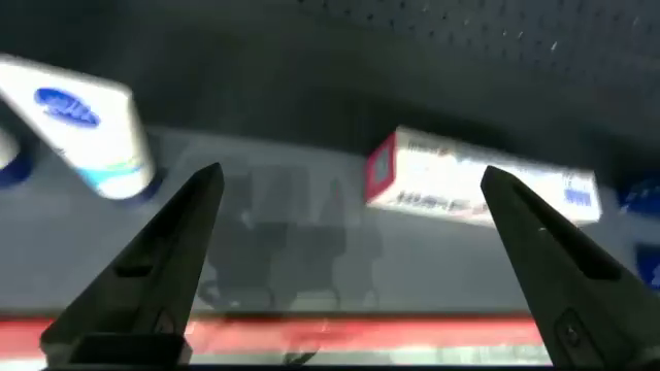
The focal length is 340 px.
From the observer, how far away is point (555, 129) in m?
0.394

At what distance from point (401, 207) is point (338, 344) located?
0.116 meters

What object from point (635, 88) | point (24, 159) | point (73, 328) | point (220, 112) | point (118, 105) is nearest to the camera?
point (73, 328)

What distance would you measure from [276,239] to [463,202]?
0.470 feet

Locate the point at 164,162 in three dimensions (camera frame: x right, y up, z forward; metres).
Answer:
(-0.121, 0.020, 0.246)

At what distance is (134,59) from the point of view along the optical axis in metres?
0.268

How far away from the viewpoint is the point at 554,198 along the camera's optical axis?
26.7 cm

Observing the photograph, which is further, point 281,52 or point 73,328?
point 281,52

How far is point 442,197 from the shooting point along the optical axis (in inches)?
9.93

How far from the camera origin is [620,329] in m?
0.068

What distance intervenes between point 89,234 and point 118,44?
15.4 cm

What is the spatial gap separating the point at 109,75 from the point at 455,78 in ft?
1.083

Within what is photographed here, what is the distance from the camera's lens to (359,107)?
0.322 metres

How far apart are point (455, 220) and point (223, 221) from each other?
19.5cm

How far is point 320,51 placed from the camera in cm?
33.0

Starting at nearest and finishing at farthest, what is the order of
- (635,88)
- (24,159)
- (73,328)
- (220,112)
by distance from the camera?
(73,328) < (24,159) < (220,112) < (635,88)

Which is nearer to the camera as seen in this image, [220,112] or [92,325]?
[92,325]

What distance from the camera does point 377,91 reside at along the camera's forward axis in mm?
336

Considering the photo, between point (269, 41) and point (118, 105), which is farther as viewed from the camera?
point (269, 41)

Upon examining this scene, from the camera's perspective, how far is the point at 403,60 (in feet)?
1.194

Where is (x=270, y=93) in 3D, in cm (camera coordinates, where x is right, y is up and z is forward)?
(-5.3, 8.4, 29.7)

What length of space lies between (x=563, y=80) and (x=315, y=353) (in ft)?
1.464

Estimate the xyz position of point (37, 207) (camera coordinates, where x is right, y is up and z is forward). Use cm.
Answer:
(-18.1, -1.1, 20.9)
